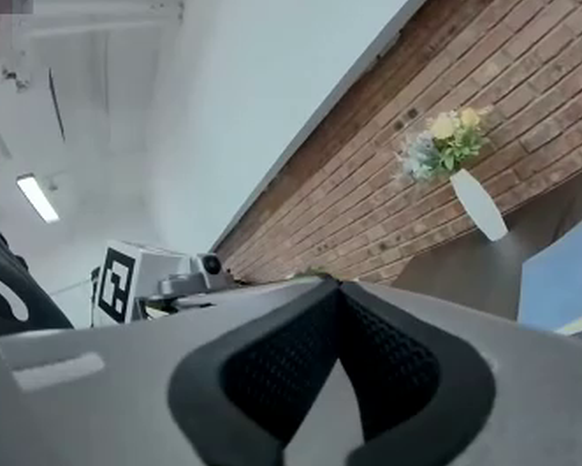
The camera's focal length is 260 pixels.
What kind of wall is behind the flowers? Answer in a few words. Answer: A brick wall
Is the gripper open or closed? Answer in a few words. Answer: It looks closed
Tell which is farther away: the spot at (x=570, y=280) or the spot at (x=145, y=255). Tell me briefly. Answer: The spot at (x=570, y=280) is the farther one.
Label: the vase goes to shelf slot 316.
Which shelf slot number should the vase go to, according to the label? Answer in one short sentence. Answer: The vase should go to shelf slot 316.
Which object lies further away from the lens, the spot at (x=238, y=171) or the spot at (x=531, y=32)? Tell me briefly. Answer: The spot at (x=238, y=171), it's more distant.
Distance from camera: which is greater, the spot at (x=340, y=157) or the spot at (x=452, y=85)? Tell me briefly. Answer: The spot at (x=340, y=157), I'd say.
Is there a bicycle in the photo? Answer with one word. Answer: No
